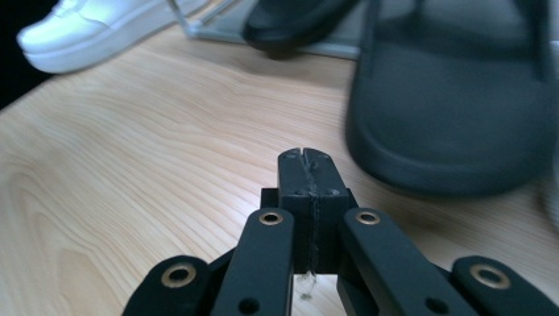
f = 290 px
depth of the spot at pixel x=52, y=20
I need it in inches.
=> 15
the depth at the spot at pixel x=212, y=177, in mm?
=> 202
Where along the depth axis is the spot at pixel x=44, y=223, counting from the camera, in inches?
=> 9
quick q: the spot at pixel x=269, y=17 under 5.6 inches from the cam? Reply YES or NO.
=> NO
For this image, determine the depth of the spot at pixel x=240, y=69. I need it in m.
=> 0.29
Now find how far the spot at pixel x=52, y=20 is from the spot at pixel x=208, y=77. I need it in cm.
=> 28
